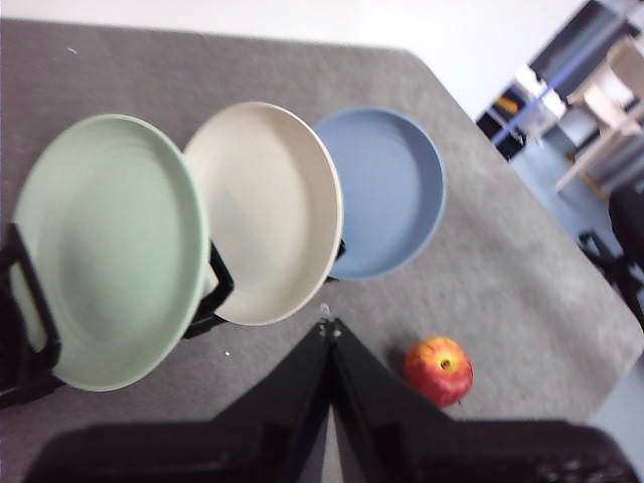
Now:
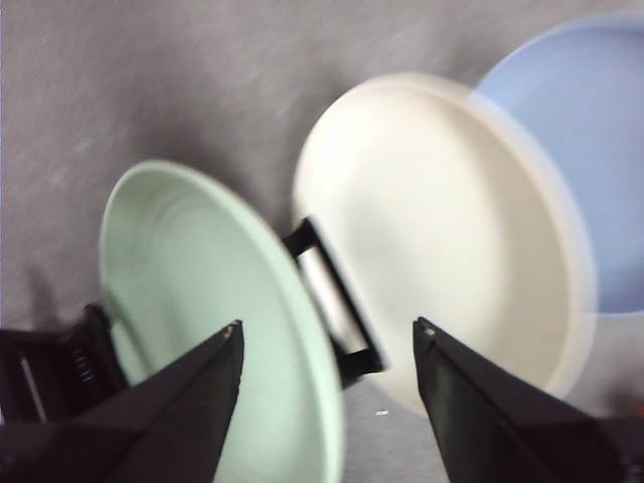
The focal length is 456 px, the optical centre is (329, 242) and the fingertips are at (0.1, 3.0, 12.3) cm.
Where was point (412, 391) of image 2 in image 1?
[258, 310]
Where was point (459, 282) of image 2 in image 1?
[279, 236]
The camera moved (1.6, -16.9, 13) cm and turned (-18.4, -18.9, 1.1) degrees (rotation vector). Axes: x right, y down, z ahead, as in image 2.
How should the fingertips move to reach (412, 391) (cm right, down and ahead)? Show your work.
Match in image 1: (258, 310)
Lens distortion: small
Without the rotation = (258, 310) rotated by (18.4, 18.9, -1.1) degrees = (411, 161)
Disparity in y = 161 − 391 = -230 px
Pixels from centre = 161 − 242 = -81 px
Depth = (focal length × move down − pixels from centre × move ahead) / disparity = (456 × (-16.9) − (-81) × 13) / (-230) = (-7706.4 − (-1053)) / (-230) = -6653.4 / (-230) = 28.9 cm
Right of the camera = (x − centre x) × depth / focal length = (412 − 329) × 28.9 / 456 = 5.3 cm
Down from the camera = (y − centre y) × depth / focal length = (391 − 242) × 28.9 / 456 = 9.4 cm
From the fingertips = (right, down, depth) − fingertips = (5.3, 9.4, 28.9) − (0.1, 3.0, 12.3) = (5.2, 6.4, 16.6) cm
Would closing now pinch that exact spot? no
